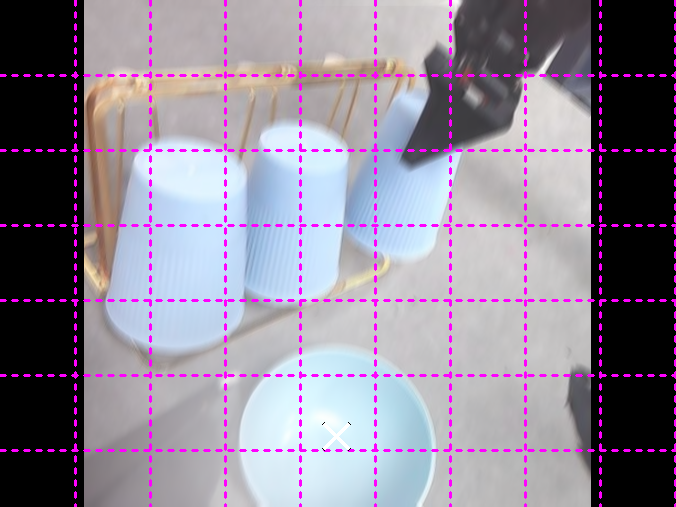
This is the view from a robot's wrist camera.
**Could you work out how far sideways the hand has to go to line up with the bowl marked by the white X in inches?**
Left: 1.9 inches.

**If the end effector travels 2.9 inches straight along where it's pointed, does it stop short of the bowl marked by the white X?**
Yes.

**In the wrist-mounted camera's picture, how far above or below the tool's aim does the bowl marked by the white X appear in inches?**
Down: 6.4 inches.

